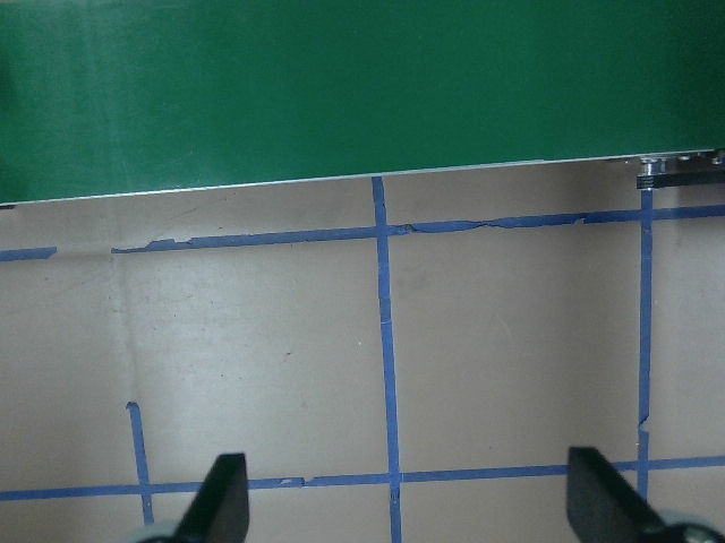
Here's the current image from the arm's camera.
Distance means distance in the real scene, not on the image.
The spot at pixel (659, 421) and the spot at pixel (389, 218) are 32 cm apart.
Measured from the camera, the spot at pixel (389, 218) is 48 cm away.
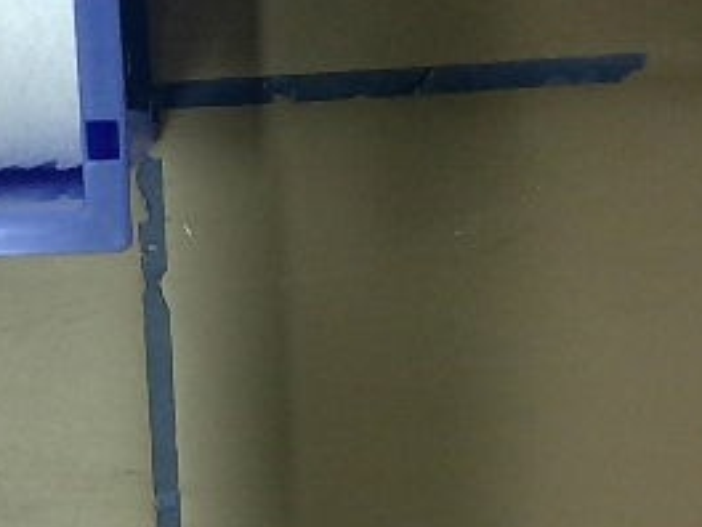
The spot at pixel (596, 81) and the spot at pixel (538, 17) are 3 cm apart.
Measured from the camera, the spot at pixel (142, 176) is 46 cm away.
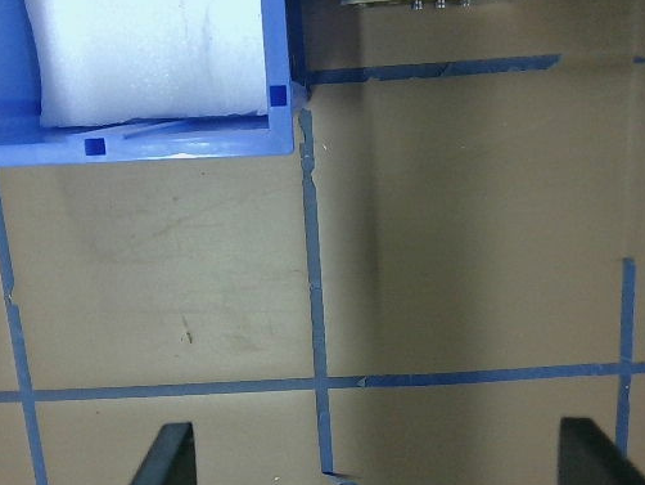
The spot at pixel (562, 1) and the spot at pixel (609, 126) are 10 cm apart.
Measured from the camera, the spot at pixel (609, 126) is 43 cm away.
